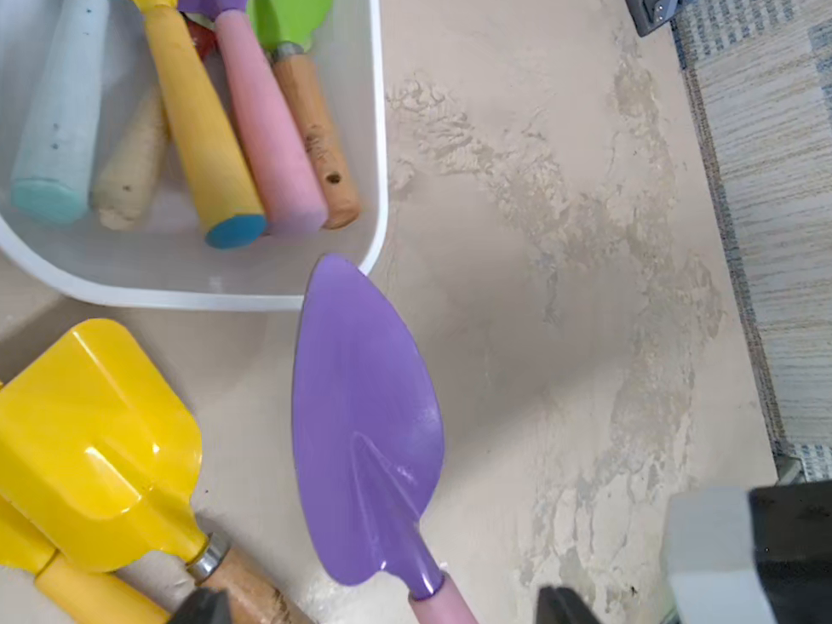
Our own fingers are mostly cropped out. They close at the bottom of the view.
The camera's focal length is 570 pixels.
Prompt: You're trying to reach the yellow shovel at (86, 440). Move left or right?
Response: left

Prompt: How far forward along the approach axis does the purple shovel at (370, 447) sit relative to the gripper's fingertips?
Response: 3.1 inches

Prompt: I need to line up with the purple shovel at (370, 447). How far sideways?
Response: left 0.2 inches

Prompt: how far do I still have to push forward to be even with the yellow shovel at (86, 440)
Response: 4.1 inches

